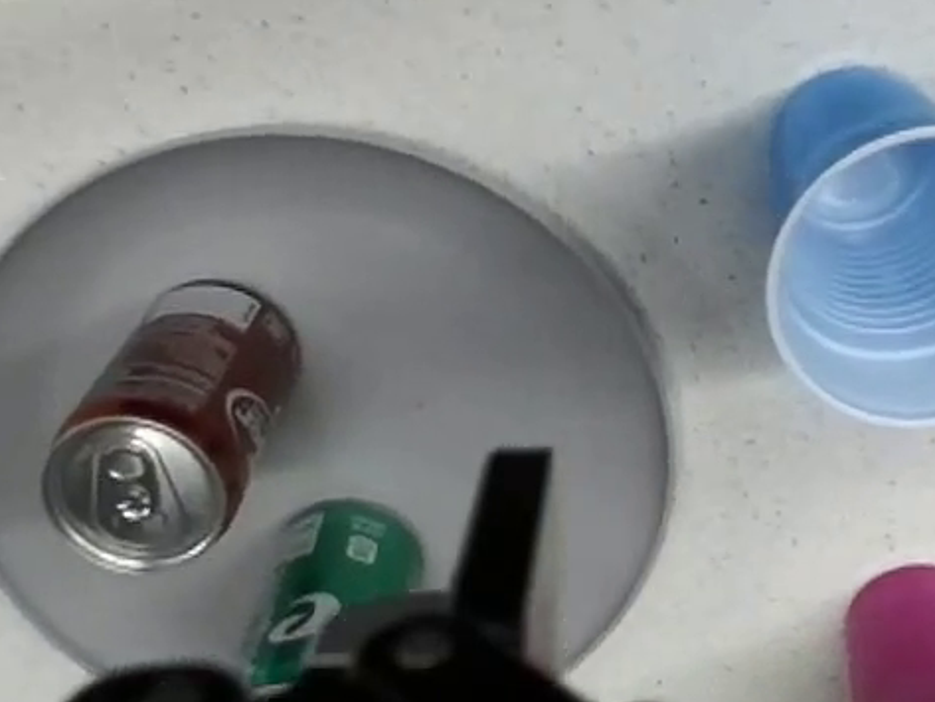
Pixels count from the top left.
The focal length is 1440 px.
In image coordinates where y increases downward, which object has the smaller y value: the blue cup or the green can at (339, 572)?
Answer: the blue cup
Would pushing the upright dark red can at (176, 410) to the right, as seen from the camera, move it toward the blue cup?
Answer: yes
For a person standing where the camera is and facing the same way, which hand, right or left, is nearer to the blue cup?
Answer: right
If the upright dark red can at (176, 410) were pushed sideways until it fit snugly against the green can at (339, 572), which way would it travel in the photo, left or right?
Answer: right
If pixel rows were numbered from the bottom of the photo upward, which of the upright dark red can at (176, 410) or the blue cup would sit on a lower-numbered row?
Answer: the upright dark red can
